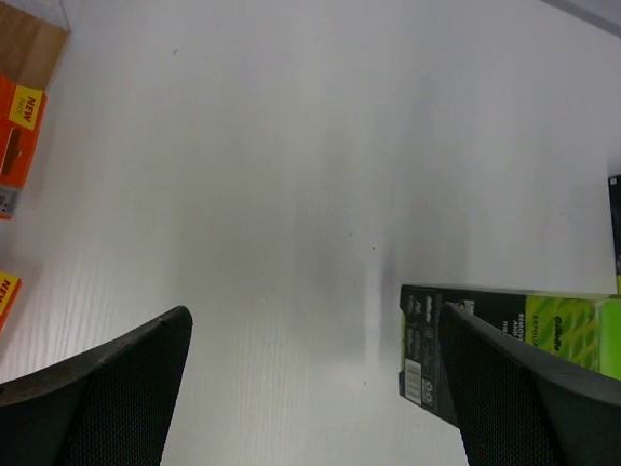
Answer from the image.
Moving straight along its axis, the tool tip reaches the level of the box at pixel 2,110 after 0.188 m.
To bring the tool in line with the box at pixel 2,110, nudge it left.
